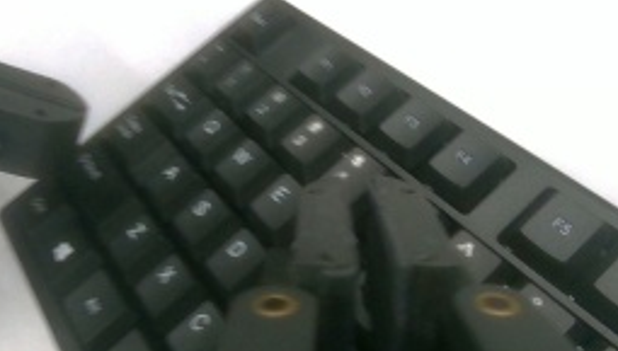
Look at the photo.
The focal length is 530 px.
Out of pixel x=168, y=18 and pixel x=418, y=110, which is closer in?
pixel x=418, y=110
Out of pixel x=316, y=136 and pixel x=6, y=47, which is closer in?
pixel x=316, y=136
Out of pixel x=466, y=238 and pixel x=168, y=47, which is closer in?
pixel x=466, y=238
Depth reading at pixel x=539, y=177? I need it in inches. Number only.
5.1
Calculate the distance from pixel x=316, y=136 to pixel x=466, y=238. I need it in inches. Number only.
2.1
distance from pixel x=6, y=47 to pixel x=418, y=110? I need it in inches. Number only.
8.8
